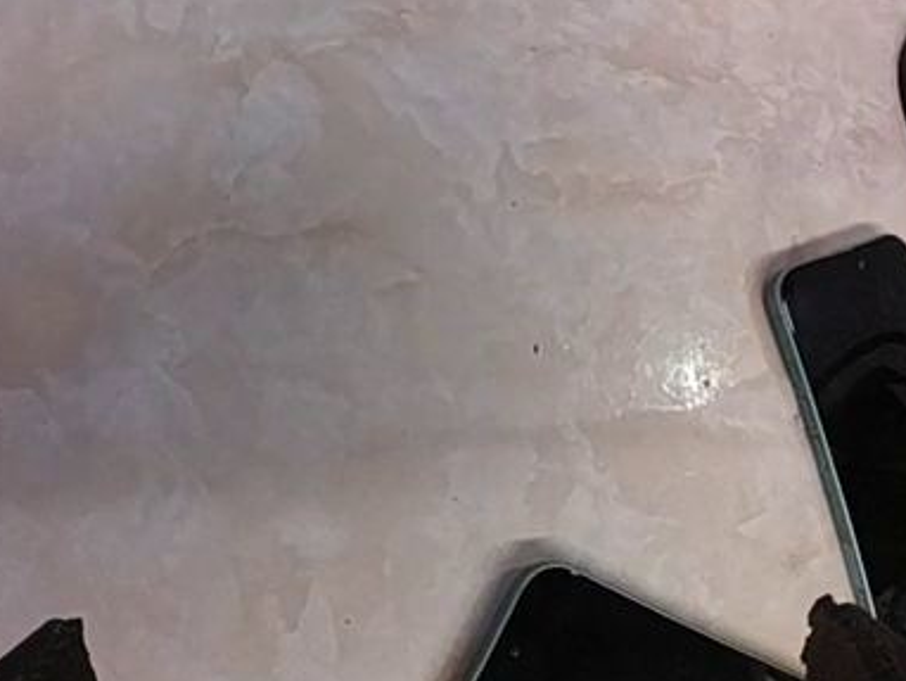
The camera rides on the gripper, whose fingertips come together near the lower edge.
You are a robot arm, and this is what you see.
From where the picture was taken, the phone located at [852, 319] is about 26.6 cm away.
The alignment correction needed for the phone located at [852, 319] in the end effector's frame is 14.2 cm to the right and 5.0 cm down.
